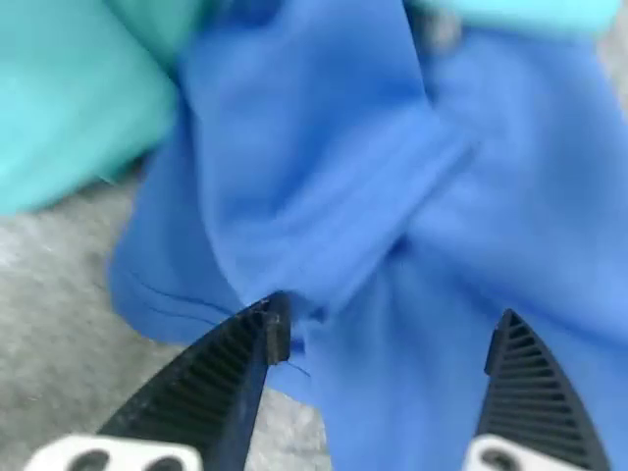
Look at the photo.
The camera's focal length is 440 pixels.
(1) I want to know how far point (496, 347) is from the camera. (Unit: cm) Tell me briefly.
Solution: Roughly 11.0 cm from the viewpoint.
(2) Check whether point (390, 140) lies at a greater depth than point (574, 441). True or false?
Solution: true
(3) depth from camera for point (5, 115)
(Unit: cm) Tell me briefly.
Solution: 11.6 cm.
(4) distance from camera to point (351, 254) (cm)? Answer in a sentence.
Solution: Point (351, 254) sits about 14.2 cm away.
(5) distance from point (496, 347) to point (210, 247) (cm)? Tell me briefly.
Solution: Close to 10.1 cm.
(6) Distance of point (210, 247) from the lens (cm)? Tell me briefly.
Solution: 16.1 cm or so.
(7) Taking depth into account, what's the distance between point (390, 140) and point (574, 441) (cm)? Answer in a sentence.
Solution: It comes to 9.7 cm.
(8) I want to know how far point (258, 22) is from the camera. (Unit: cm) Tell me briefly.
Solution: 13.1 cm, roughly.
